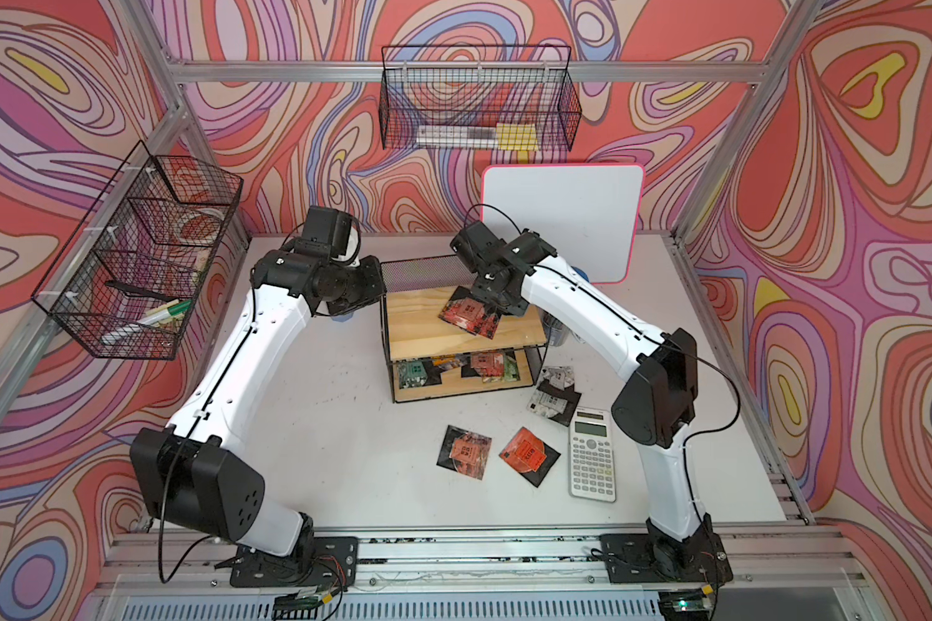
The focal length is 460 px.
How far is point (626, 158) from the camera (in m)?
1.095
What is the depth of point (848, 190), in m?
0.744
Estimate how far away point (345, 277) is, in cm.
65.2
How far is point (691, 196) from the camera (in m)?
1.178
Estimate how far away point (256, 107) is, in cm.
98.5
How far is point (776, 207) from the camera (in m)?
0.903
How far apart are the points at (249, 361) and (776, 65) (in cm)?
106.8
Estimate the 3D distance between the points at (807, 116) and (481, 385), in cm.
78.4
